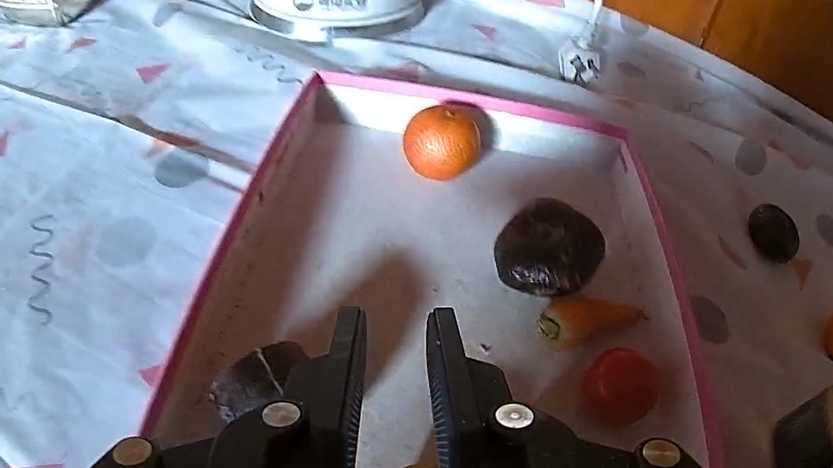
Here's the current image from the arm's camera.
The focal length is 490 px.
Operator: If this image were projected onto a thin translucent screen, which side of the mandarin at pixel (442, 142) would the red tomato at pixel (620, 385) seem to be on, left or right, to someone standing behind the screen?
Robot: left
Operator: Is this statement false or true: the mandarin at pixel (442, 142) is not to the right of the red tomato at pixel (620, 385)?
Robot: true
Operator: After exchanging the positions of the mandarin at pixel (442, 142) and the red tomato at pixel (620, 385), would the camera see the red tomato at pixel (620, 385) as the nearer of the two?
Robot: no
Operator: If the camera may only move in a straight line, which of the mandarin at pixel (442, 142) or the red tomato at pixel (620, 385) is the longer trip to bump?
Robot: the mandarin
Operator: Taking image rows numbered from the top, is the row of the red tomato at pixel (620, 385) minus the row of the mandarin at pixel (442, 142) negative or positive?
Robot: positive
